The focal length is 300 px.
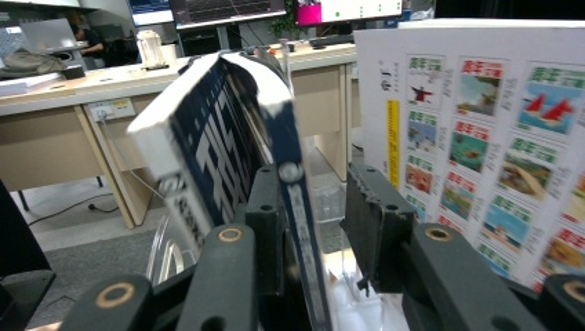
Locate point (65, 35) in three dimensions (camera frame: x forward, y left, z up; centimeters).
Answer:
(379.3, 288.4, 167.2)

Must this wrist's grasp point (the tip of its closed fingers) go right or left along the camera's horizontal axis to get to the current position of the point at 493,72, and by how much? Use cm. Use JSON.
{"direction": "right", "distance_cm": 9.4}

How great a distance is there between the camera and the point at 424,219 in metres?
0.232

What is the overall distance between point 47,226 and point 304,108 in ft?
5.111

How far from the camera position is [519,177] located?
15.8 centimetres

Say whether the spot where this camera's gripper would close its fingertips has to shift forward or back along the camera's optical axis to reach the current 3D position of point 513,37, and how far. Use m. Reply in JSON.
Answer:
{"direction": "forward", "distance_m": 0.027}

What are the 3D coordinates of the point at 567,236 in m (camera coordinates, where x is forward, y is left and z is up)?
(0.143, -0.134, -0.034)

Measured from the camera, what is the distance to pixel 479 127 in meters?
0.170

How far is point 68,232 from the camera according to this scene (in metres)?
1.571

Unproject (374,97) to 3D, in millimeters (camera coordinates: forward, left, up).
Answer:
(224, -63, 51)

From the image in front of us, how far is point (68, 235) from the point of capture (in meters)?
1.555

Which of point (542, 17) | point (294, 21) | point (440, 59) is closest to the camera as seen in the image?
point (440, 59)

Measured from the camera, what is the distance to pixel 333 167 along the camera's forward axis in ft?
6.182

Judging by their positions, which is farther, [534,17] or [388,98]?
[534,17]

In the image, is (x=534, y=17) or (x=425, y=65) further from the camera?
(x=534, y=17)

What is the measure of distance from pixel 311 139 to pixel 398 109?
2101 mm

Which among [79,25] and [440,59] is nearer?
[440,59]

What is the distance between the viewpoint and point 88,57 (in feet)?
14.289

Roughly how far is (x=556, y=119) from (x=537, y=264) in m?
0.078

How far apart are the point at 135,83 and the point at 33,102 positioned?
1.283ft

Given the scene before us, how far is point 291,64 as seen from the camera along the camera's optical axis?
133.9cm

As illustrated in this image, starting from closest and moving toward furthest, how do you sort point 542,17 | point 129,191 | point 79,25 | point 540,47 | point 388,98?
point 540,47 → point 388,98 → point 542,17 → point 129,191 → point 79,25

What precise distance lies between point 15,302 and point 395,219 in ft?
5.297

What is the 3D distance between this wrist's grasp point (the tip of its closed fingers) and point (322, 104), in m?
1.419

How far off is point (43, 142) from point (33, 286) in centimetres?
59.8

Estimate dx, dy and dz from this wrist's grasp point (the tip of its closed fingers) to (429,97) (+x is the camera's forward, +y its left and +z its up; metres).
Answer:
(0.077, -0.078, 0.050)

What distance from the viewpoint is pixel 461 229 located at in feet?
0.658
